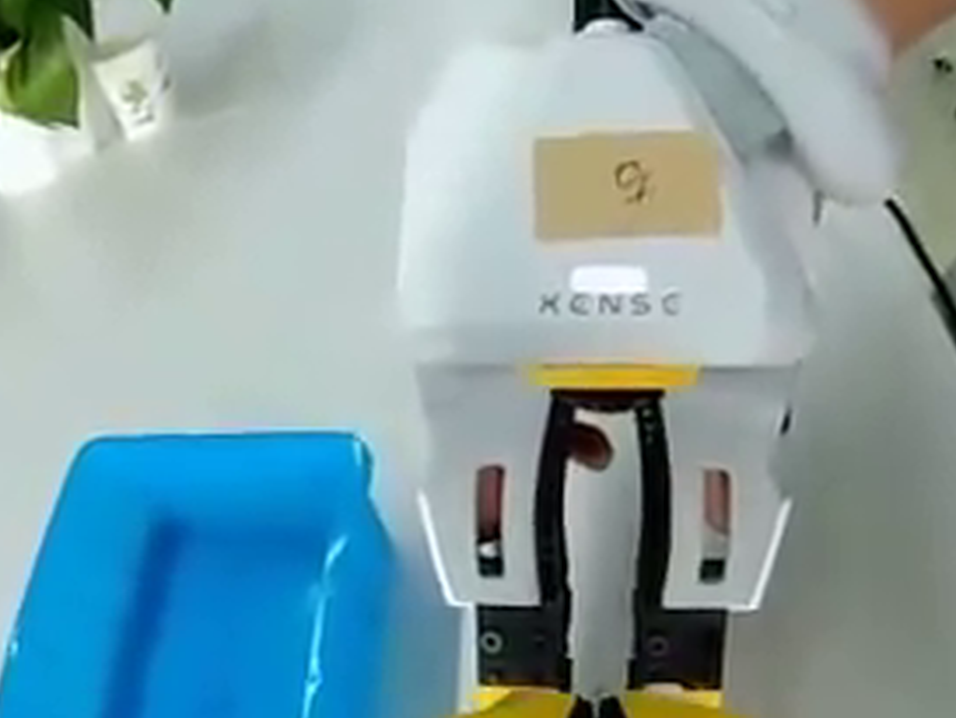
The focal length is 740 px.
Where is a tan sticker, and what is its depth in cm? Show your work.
Pixel: (642, 183)
Endpoints: (532, 188), (714, 183)
Size in the image = √((714 - 532)² + (188 - 183)²) = 182 px
Physical size ≈ 2.4 cm
Depth = focal length · physical size / size in the image = 740 · 2.4 / 182 = 9.8 cm
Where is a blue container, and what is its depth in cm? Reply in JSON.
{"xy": [183, 705], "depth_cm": 21.0}
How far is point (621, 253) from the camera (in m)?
0.095
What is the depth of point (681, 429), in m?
0.163
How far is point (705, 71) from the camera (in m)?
0.100
